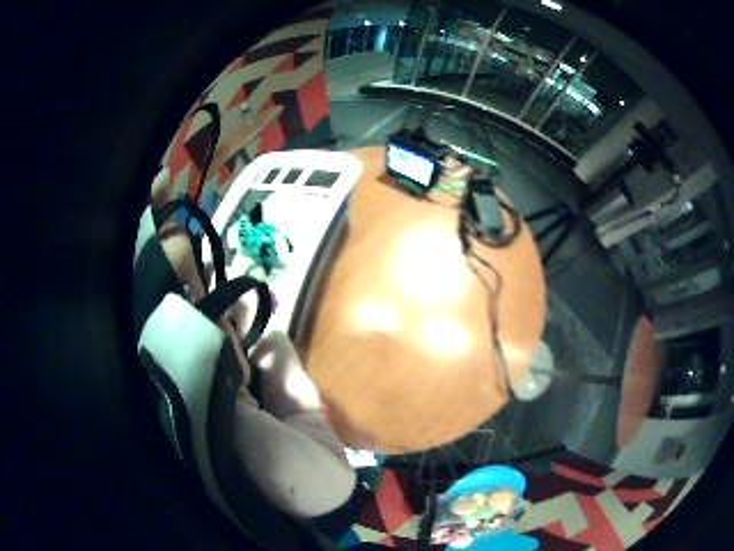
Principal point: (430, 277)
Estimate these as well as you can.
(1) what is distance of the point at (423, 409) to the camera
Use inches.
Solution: 11.1 inches.
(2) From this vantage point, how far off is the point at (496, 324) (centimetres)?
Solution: 34.9 centimetres.
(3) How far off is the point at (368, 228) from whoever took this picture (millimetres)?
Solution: 377 millimetres.
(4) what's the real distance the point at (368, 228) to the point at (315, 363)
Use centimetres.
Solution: 29.0 centimetres.
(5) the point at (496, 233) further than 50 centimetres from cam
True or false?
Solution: False.
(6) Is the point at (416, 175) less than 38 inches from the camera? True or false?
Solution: True.
